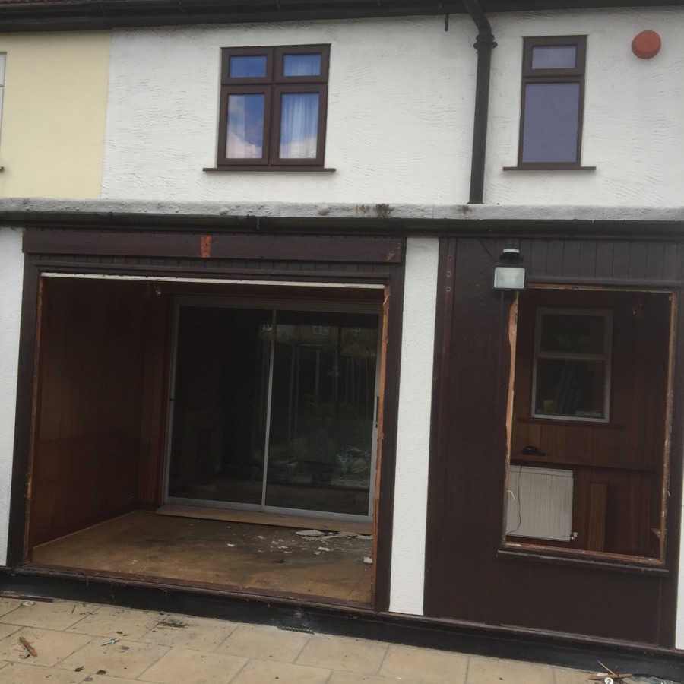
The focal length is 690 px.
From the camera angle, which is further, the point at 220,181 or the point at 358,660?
the point at 220,181

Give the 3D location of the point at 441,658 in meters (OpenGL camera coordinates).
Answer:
(0.73, -2.33, -5.08)

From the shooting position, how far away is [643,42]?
17.4 feet

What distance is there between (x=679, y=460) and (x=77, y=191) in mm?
5415

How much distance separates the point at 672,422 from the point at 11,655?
5.00m

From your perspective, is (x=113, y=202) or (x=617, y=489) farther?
(x=617, y=489)

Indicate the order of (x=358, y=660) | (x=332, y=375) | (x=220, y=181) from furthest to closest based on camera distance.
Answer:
(x=332, y=375)
(x=220, y=181)
(x=358, y=660)

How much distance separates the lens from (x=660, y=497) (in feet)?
21.9

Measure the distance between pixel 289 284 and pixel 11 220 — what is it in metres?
2.55

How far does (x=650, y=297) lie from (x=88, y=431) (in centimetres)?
598

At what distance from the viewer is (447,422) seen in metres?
5.27

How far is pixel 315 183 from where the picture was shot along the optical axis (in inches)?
228

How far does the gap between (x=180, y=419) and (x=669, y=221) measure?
19.9ft

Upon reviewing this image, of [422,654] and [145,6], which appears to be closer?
[422,654]

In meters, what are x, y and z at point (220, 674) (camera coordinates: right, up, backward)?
(-0.84, -2.28, -4.73)

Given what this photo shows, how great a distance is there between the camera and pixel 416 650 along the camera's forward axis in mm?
5188

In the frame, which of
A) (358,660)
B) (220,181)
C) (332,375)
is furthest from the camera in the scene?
(332,375)

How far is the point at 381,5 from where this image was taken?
18.7 ft

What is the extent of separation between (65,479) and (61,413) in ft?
2.30

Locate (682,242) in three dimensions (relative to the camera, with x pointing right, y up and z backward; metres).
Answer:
(2.44, 0.71, -4.95)

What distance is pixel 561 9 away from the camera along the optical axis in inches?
216

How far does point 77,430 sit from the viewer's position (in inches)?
287

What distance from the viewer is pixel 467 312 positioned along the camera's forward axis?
17.3ft
